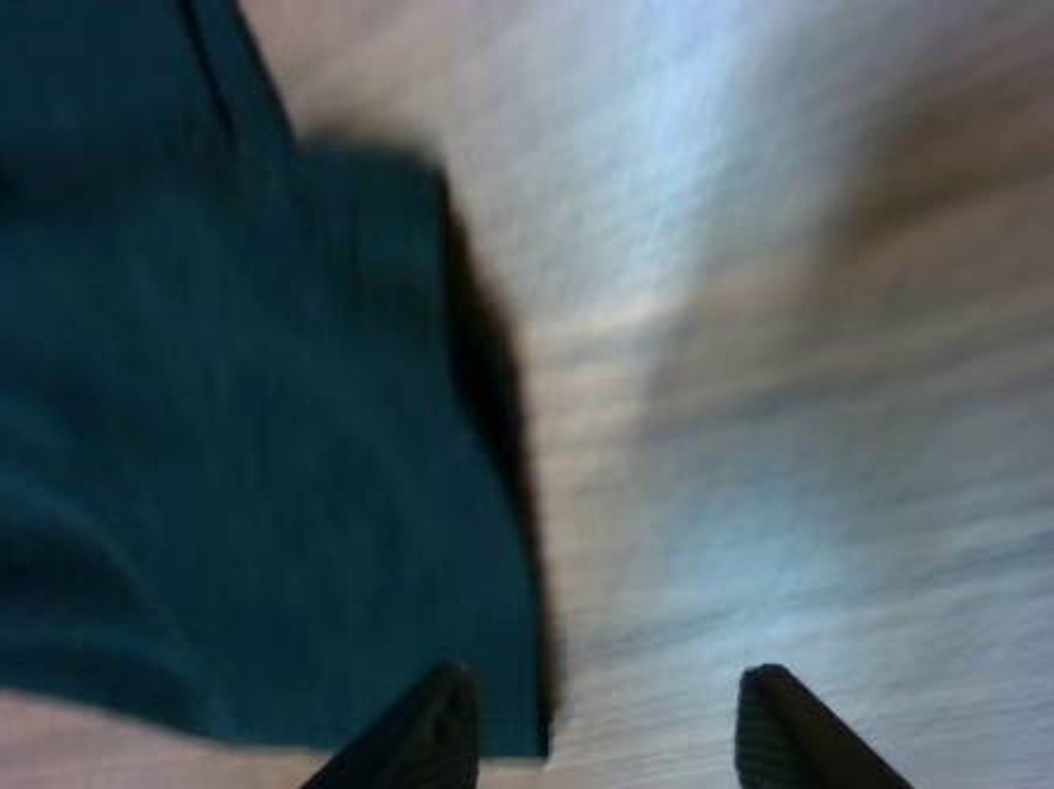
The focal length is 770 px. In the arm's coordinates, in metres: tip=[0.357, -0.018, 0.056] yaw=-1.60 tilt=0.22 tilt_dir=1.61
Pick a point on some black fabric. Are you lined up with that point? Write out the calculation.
Black fabric: at (190, 523)
Spot straight below the gripper: (678, 459)
Offset right in the picture ≈ -0.112 m
Offset up in the picture ≈ -0.026 m
Picture right, in the arm's axes = (cos(yaw), sin(yaw)) = (cos(-1.60), sin(-1.60)) = (-0.029, -1.000)
Picture up, in the arm's axes = (-sin(yaw), cos(yaw)) = (1.000, -0.029)
Move = offset right × picture right + offset up × picture up = -0.112 × (-0.029, -1.000) + (-0.026) × (1.000, -0.029) = (-0.023, 0.113) m
Goal = tip + move = (0.357, -0.018) + (-0.023, 0.113) = (0.334, 0.095) m
Length of the move = √((-0.023)² + 0.113²) = 0.115 m
Lined up (within 0.02 m)? 0.115 ≥ 0.02, so no
